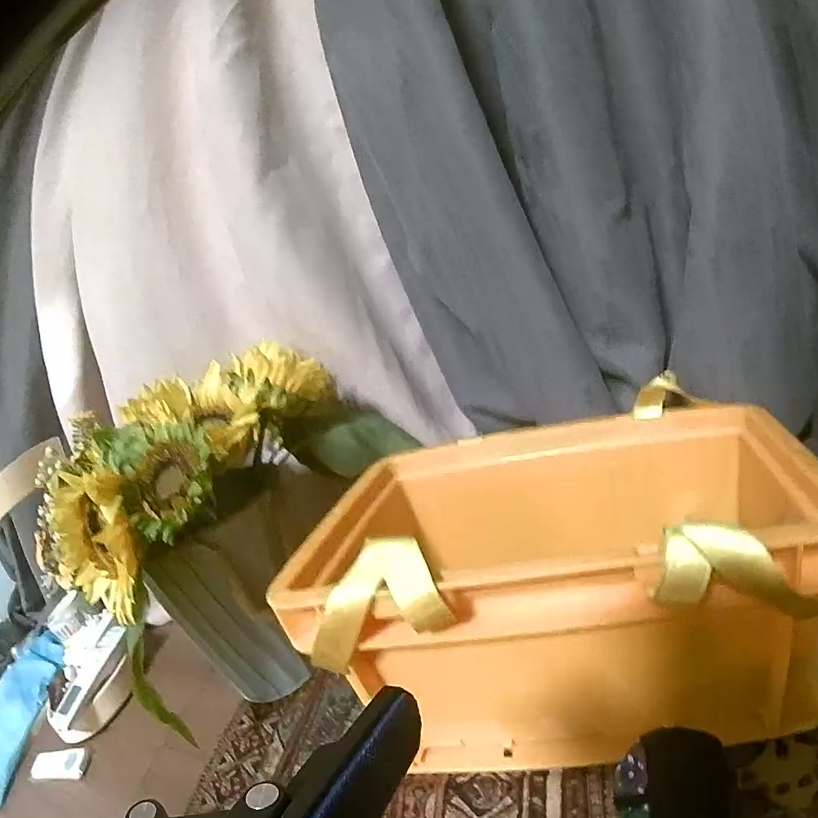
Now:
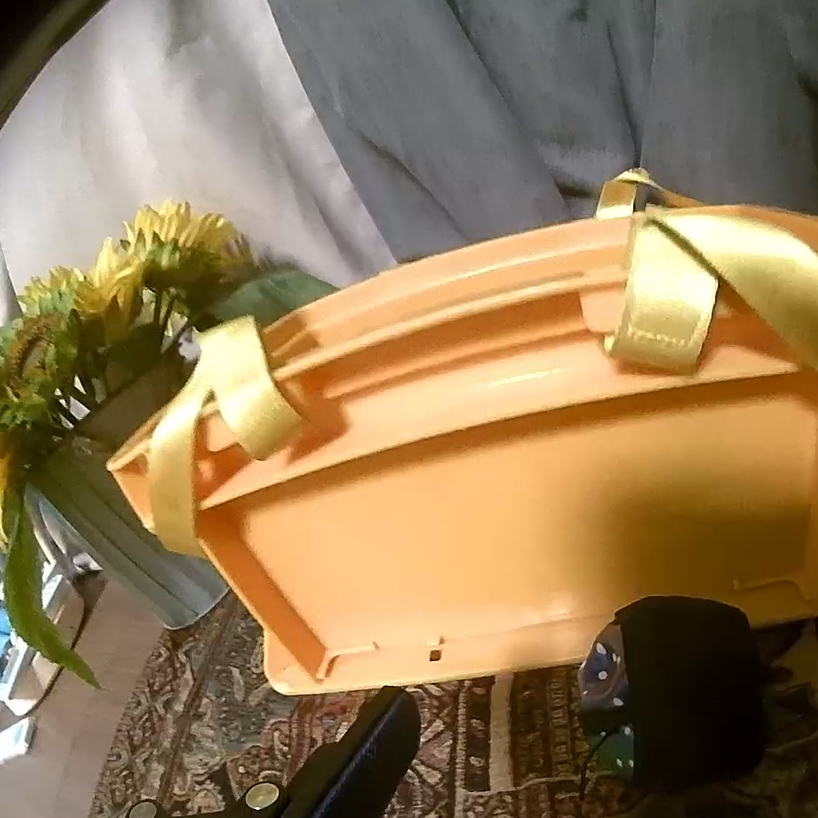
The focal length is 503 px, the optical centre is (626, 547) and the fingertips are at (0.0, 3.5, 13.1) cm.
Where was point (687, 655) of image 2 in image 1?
[683, 766]
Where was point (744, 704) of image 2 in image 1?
[717, 797]
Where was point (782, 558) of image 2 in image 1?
[752, 700]
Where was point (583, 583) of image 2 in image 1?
[619, 715]
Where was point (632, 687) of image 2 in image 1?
[650, 782]
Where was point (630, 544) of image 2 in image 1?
[652, 693]
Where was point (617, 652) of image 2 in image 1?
[640, 761]
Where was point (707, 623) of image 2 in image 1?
[696, 748]
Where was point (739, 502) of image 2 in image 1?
[723, 669]
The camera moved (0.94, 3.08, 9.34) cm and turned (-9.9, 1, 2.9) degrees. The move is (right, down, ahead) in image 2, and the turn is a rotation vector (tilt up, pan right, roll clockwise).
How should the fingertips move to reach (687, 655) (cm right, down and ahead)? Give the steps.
In image 1: (683, 766)
Lens distortion: too large to triangulate
Depth by eye ≈ 12.9 cm
Right of the camera = (x - centre x) × depth / focal length = (687 - 626) × 12.9 / 503 = 1.6 cm
Down from the camera = (y - centre y) × depth / focal length = (655 - 547) × 12.9 / 503 = 2.8 cm
Offset = (right, down, depth) - fingertips = (1.6, 2.8, 12.9) - (0.0, 3.5, 13.1) = (1.6, -0.7, -0.2) cm
Between the fingers? yes
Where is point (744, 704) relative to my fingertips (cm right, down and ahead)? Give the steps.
In image 1: (717, 797)
Lens distortion: too large to triangulate
Depth by eye ≈ 12.6 cm
Right of the camera ≈ 3.1 cm
Down from the camera ≈ 4.2 cm
Offset = (right, down, depth) - fingertips = (3.1, 4.2, 12.6) - (0.0, 3.5, 13.1) = (3.1, 0.7, -0.5) cm
Between the fingers? maybe
